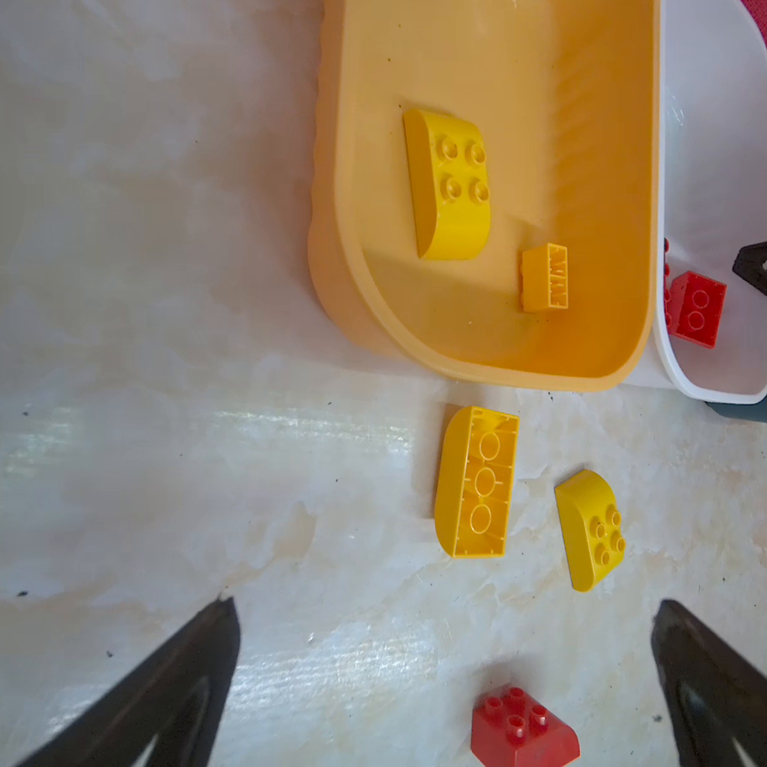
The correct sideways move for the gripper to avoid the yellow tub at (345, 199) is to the right.
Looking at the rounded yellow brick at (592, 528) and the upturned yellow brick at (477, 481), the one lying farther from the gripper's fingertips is the rounded yellow brick.
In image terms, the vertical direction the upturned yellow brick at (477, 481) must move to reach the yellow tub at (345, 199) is up.
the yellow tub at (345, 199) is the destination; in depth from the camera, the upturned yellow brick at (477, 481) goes closer
